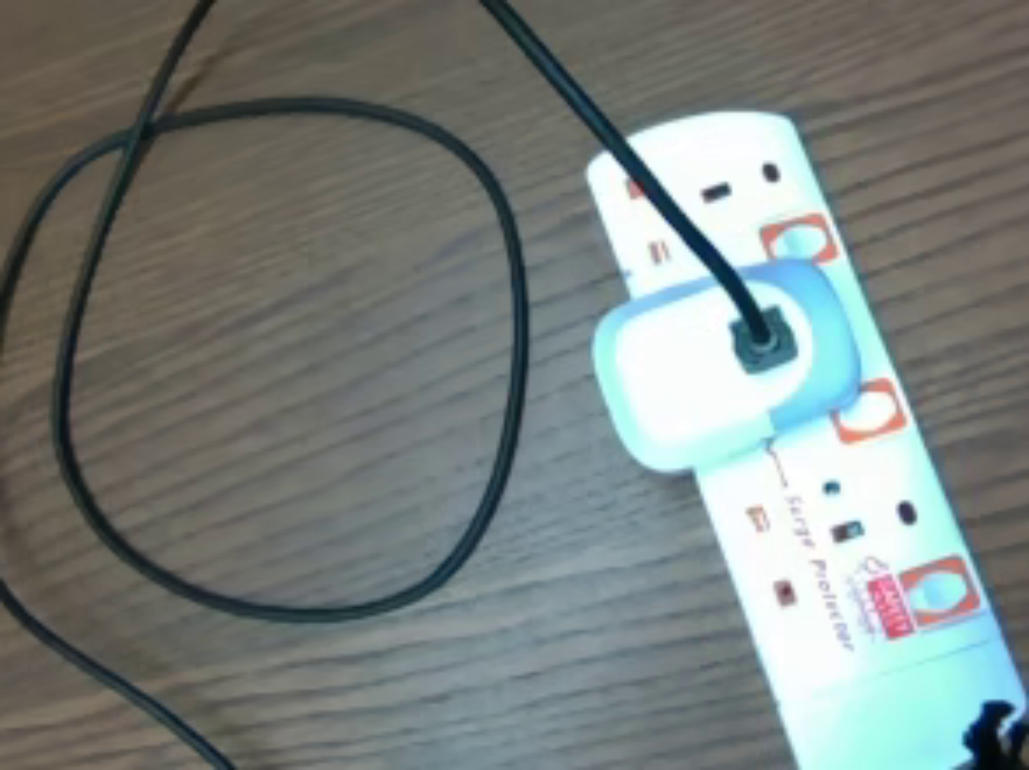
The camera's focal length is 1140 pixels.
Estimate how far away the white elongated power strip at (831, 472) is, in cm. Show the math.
Real size ~ 6.4 cm
Edges: (713, 517), (922, 438)
Size in the image = sqrt((922 - 713)**2 + (517 - 438)**2) = 223 px
Distance = focal length * real size / size in the image = 1140 * 6.4 / 223 = 32.7 cm
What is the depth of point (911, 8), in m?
0.365
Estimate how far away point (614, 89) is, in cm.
38.8
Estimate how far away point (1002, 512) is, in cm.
33.7
